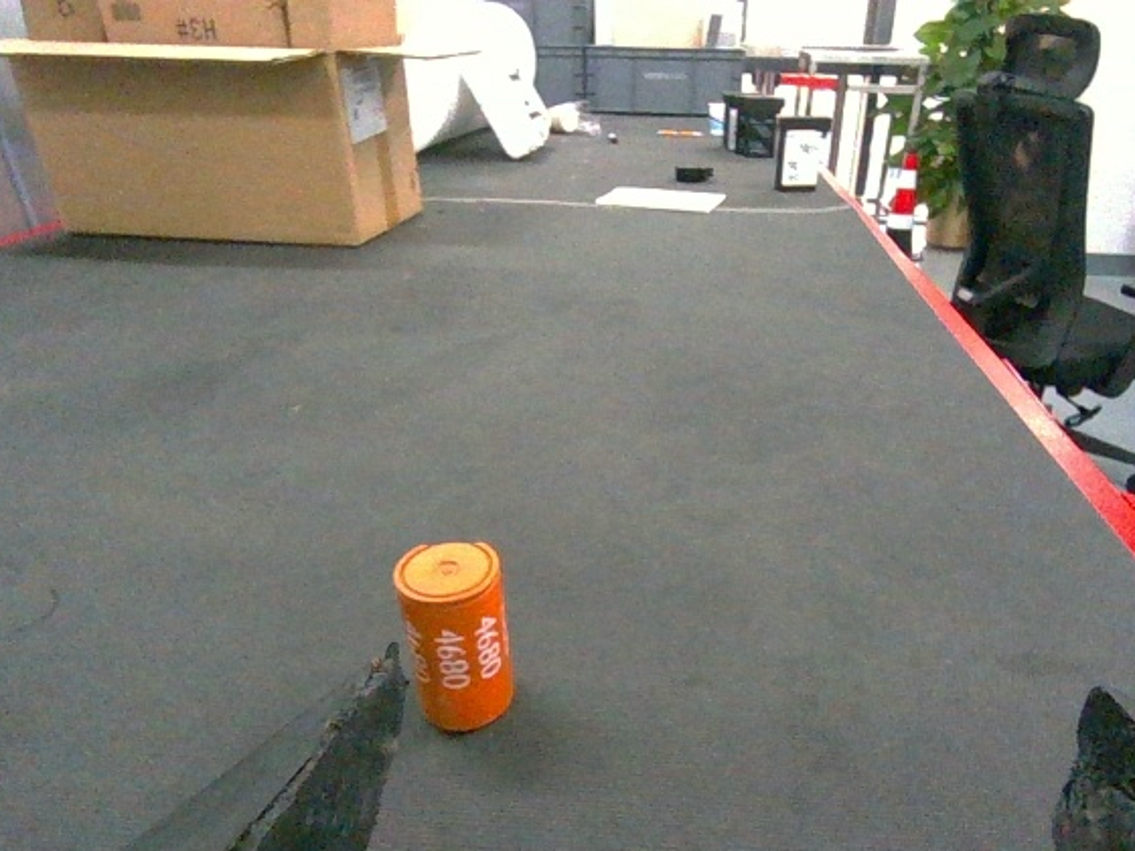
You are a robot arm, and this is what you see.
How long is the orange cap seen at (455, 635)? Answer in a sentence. Physically, the orange cap seen at (455, 635) is about 3.5 inches in length.
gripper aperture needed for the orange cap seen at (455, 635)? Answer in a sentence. The true width of the orange cap seen at (455, 635) is 1.7 inches.
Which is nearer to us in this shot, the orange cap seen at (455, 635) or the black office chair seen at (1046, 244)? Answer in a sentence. Between the orange cap seen at (455, 635) and the black office chair seen at (1046, 244), the lens is nearest to the orange cap.
